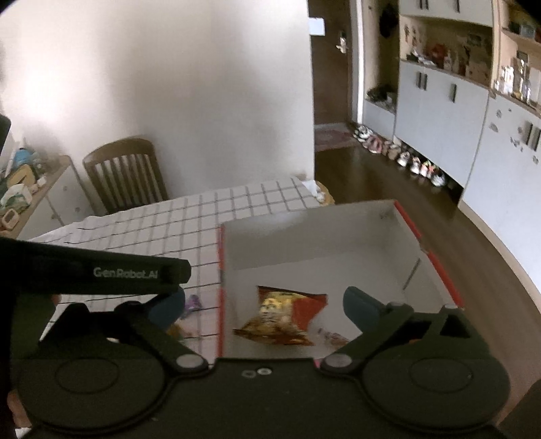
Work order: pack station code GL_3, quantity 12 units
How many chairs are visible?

one

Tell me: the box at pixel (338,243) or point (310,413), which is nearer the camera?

Point (310,413) is nearer the lens.

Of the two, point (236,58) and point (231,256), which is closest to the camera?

Point (231,256) is nearer.

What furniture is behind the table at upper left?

a wooden chair

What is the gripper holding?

nothing

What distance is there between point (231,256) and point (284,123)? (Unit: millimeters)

It comes to 951 millimeters.

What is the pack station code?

GL_3

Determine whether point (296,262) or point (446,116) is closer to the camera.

That would be point (296,262).

